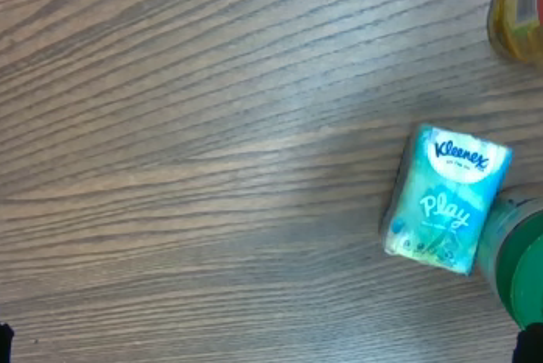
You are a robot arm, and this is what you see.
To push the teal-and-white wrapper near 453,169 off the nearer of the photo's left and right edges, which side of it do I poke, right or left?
Left
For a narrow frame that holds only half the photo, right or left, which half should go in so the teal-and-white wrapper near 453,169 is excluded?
Left
